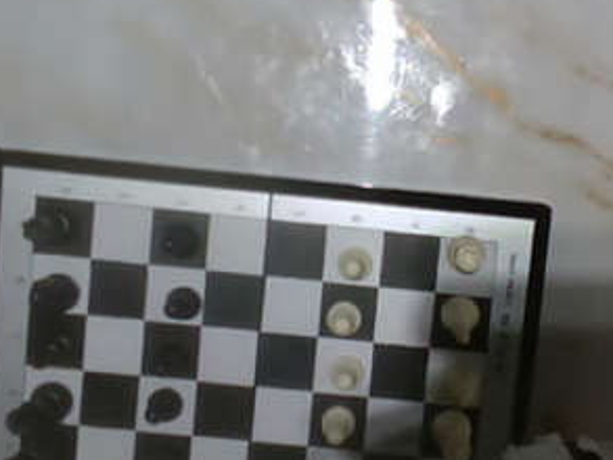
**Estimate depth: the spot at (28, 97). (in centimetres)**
39.5

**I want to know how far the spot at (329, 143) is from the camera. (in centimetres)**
38.4

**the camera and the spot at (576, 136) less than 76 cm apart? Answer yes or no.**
Yes

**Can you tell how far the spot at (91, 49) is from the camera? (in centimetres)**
39.2

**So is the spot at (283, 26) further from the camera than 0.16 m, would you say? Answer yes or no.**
Yes

